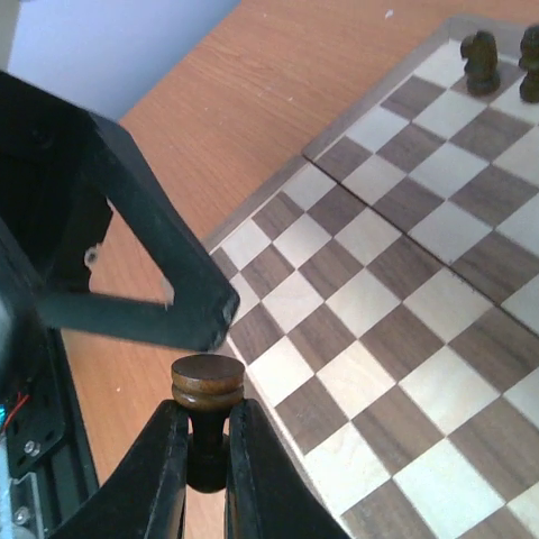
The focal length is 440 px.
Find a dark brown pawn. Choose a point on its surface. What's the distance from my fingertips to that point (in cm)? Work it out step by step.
Where the fingertips would meet: pixel (211, 417), depth ≈ 9.6 cm
Dark brown pawn: pixel (538, 87), depth ≈ 23.4 cm
Ahead = object depth − fingertip depth = 23.4 − 9.6 = 13.8 cm
Right of the fingertips ≈ 17.8 cm
Down from the fingertips ≈ -13.0 cm
Distance = √(ahead² + right² + down²) = √(13.8² + 17.8² + (-13.0)²) = 26.0 cm
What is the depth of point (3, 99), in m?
0.114
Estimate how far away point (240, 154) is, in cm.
40.1
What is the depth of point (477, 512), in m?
0.174
